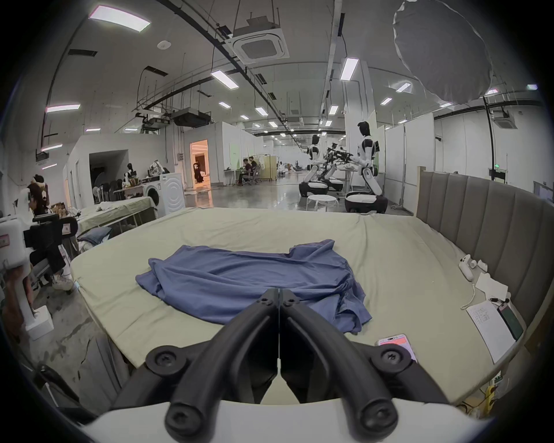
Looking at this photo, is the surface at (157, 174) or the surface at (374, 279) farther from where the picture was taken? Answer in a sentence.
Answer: Of the two, the surface at (157, 174) and the surface at (374, 279), the farther is the surface at (157, 174).
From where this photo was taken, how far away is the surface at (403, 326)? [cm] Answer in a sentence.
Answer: Seen from the camera, the surface at (403, 326) lies at a depth of 23.8 cm.
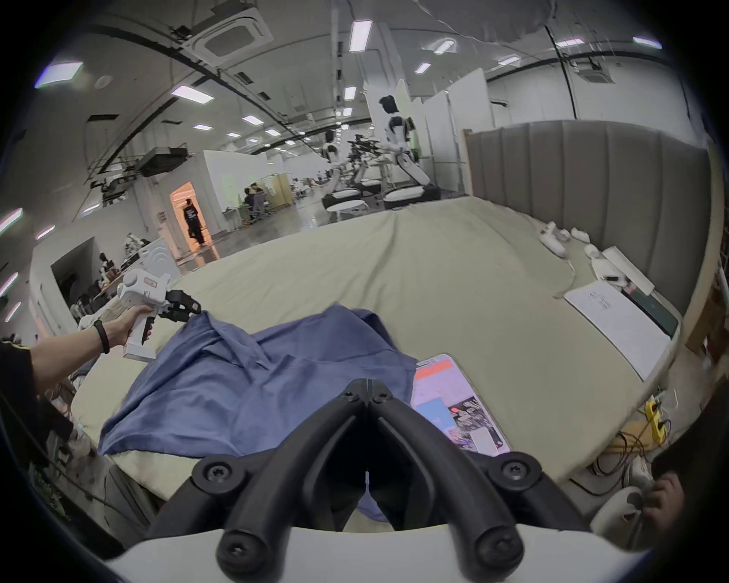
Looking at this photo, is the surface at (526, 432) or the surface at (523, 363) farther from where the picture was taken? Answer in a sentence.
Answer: Of the two, the surface at (526, 432) and the surface at (523, 363), the farther is the surface at (523, 363).
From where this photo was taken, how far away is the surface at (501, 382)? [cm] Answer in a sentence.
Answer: Seen from the camera, the surface at (501, 382) lies at a depth of 20.3 cm.
